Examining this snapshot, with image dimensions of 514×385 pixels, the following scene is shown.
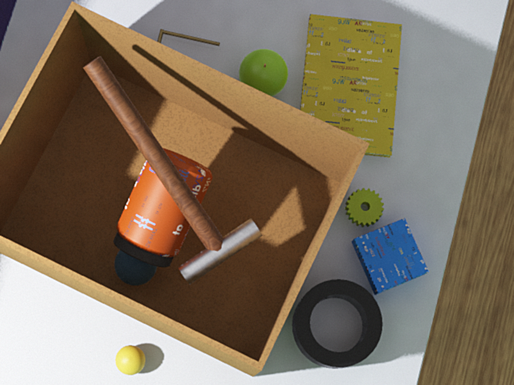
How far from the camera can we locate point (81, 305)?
1522 millimetres

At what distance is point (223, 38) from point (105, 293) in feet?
1.53

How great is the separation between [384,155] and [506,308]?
758 millimetres

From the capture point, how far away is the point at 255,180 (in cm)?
156.4

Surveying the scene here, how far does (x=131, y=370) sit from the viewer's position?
1476 millimetres

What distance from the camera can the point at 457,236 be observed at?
7.340 ft

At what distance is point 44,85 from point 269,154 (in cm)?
33.8

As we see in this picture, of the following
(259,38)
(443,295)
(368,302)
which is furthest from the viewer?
(443,295)

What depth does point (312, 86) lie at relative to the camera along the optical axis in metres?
1.58

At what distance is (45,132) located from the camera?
1516mm

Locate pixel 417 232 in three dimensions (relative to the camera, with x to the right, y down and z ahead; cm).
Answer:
(22.2, 5.5, 156.5)

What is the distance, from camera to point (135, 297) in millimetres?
1525

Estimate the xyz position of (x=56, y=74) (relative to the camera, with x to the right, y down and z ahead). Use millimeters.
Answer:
(-254, -149, 1434)

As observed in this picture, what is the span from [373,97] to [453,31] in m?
0.16

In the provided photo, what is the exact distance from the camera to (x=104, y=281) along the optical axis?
1527 mm

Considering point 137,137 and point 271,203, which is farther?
point 271,203

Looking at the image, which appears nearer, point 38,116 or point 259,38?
point 38,116
